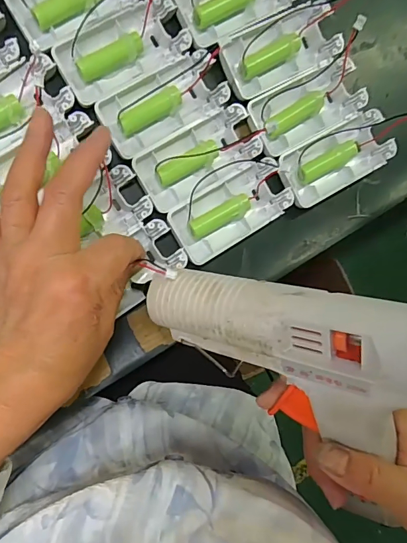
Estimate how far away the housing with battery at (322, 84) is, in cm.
31.2
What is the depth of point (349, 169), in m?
0.312
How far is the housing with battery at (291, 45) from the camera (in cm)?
30.7
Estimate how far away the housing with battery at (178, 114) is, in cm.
30.0
